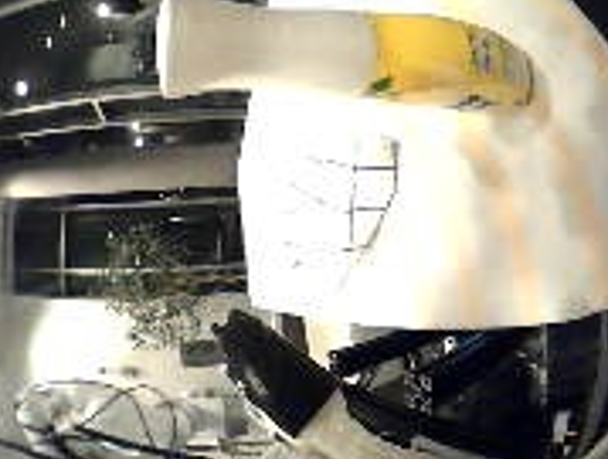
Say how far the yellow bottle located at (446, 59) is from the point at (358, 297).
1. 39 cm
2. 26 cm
1
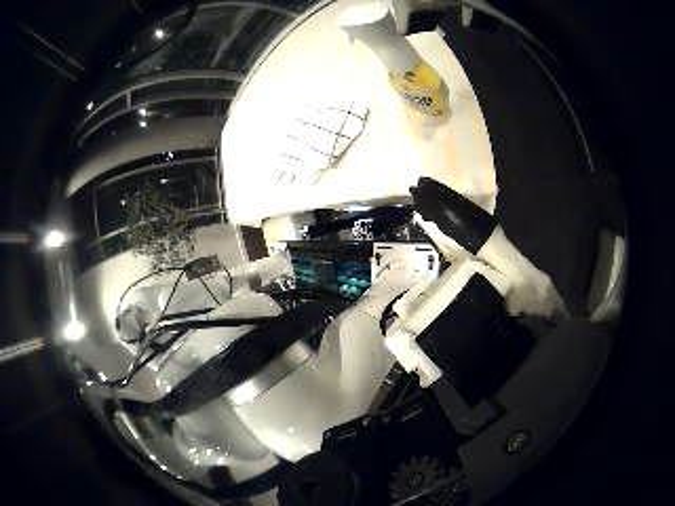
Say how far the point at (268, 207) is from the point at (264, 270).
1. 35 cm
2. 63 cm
1
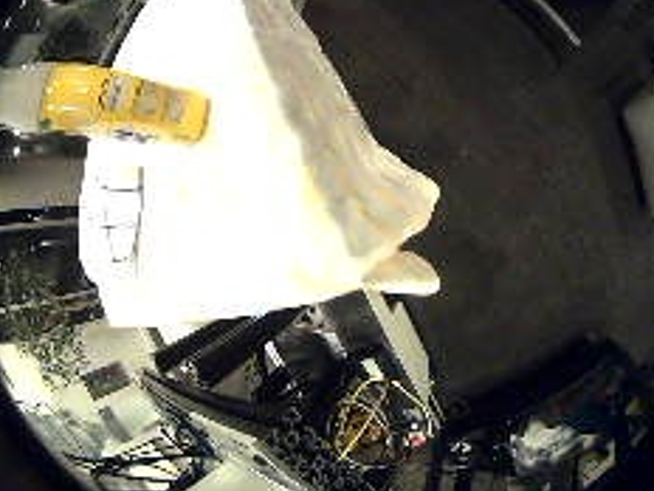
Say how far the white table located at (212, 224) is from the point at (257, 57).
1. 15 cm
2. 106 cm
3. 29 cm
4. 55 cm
1
